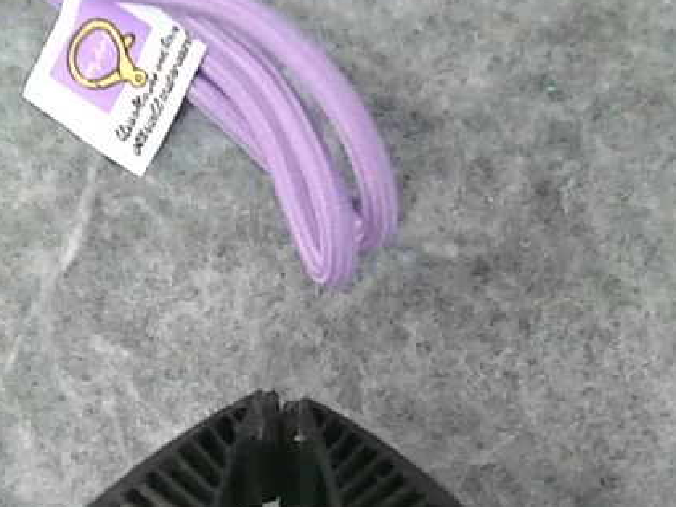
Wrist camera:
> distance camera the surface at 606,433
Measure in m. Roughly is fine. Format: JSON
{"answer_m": 0.14}
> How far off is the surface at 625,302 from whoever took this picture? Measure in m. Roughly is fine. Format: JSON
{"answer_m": 0.14}
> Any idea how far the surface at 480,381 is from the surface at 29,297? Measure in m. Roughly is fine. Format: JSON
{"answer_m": 0.09}
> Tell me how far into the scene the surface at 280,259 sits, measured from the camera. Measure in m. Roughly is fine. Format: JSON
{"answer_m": 0.14}
